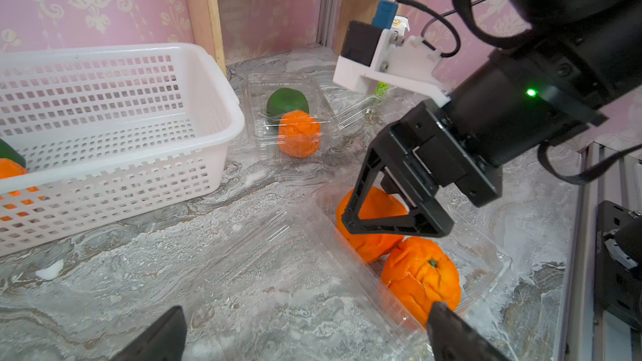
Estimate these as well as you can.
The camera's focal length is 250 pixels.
(1) does the tool need to go right to center on the white basket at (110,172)
Yes or no?
Solution: No.
